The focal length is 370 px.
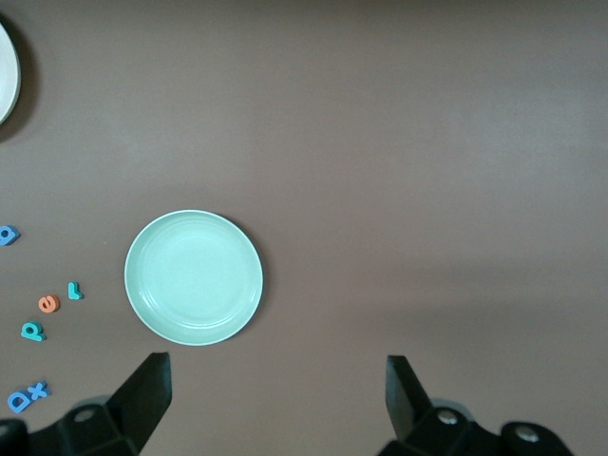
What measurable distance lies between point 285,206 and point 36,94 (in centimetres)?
39.3

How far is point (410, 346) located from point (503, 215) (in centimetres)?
23.9

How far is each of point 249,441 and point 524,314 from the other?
0.470 metres

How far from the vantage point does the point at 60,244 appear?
547 millimetres

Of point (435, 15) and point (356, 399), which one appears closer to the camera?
point (435, 15)

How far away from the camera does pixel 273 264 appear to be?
1.796 feet

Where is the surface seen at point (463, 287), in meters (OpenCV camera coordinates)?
(0.235, 0.087, 0.548)

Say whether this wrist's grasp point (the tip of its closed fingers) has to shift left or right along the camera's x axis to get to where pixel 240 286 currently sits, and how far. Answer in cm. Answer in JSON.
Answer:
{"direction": "left", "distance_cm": 8.6}

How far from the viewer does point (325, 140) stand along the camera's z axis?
0.528 meters

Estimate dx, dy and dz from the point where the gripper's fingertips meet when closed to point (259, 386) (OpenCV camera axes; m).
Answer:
(-0.062, 0.183, 0.404)

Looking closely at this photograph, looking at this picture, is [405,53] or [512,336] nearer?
[405,53]

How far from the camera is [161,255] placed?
542mm

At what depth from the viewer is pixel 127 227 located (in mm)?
544

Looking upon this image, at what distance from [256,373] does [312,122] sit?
38.8 centimetres

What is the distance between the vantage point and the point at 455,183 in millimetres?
533

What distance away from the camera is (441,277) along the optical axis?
1.795 feet

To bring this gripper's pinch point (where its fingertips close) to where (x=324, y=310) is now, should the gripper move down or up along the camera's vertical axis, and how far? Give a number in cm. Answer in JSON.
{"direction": "down", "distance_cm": 6.2}

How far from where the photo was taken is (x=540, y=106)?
1.706ft

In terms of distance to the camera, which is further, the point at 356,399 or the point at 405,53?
the point at 356,399

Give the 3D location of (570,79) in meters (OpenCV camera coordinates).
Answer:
(0.374, -0.213, 0.516)

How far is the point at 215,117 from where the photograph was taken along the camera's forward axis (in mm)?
526

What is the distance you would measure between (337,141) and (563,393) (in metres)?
0.522

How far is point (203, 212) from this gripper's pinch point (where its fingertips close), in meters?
0.385

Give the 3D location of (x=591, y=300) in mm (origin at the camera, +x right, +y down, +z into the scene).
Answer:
(430, 107, 549)

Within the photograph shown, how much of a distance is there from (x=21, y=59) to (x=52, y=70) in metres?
0.046
